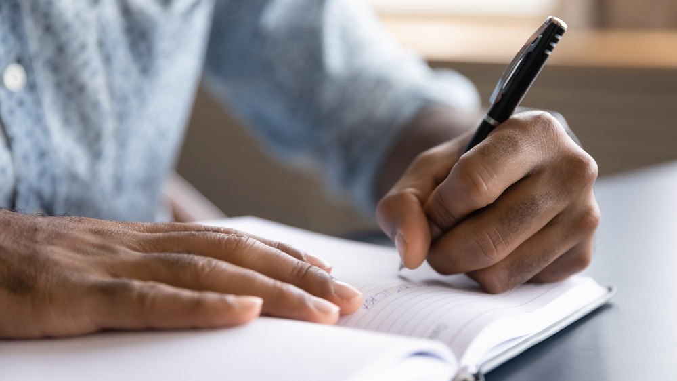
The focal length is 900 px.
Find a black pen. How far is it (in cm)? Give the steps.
Pixel: (519, 77)
Endpoints: (465, 152), (558, 19)
Apparent size = √((558 − 465)² + (152 − 19)²) = 162 px
Real size ≈ 6.2 cm
Depth = focal length × real size / apparent size = 900 × 6.2 / 162 = 34.4 cm
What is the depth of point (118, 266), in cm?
29.9
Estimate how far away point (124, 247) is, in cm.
31.0
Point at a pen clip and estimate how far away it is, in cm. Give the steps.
Pixel: (516, 62)
Endpoints: (489, 102), (552, 17)
Apparent size = √((552 − 489)² + (102 − 17)²) = 106 px
Real size ≈ 4.0 cm
Depth = focal length × real size / apparent size = 900 × 4.0 / 106 = 34.0 cm
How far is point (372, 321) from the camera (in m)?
0.297
